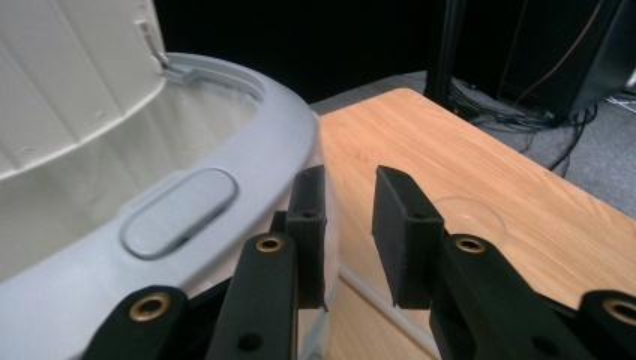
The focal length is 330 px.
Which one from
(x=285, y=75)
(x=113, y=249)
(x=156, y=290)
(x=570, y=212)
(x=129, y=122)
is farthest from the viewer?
(x=285, y=75)

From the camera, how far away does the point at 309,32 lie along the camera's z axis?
127.4 centimetres

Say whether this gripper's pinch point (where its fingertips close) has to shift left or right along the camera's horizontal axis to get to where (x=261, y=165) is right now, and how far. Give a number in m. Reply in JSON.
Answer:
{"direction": "left", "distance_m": 0.030}

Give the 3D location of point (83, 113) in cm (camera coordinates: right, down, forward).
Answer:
(-14.7, -4.2, 20.4)

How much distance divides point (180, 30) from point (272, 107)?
111.3cm

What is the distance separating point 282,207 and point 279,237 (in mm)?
48

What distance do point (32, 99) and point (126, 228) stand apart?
0.455 feet

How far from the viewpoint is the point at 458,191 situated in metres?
0.439

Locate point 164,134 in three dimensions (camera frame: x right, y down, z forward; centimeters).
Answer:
(-12.7, -3.7, 26.9)

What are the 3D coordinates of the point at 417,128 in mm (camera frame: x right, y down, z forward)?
(171, -87, 554)

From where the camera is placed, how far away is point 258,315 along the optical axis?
0.172 ft

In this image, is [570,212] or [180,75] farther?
[570,212]

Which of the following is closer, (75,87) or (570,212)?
(75,87)

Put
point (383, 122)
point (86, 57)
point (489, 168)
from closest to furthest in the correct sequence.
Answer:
point (86, 57) → point (489, 168) → point (383, 122)

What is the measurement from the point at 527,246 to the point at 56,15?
0.454m

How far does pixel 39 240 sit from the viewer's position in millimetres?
230

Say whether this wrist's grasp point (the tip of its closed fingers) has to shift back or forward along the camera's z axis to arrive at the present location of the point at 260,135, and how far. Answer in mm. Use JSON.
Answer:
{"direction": "forward", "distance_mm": 27}

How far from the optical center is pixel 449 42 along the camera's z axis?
4.445 feet

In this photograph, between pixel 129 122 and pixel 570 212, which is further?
pixel 570 212

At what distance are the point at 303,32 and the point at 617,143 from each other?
1330 mm

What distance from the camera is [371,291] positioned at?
348mm

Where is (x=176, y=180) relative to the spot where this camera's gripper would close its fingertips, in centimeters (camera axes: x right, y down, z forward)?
(-6.1, -0.6, 0.9)

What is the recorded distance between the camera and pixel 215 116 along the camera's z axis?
0.243m

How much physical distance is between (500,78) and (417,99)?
1.062m

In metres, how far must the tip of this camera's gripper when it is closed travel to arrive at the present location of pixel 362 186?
0.358

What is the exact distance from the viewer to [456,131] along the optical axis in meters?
0.537

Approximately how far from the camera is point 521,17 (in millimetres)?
1242
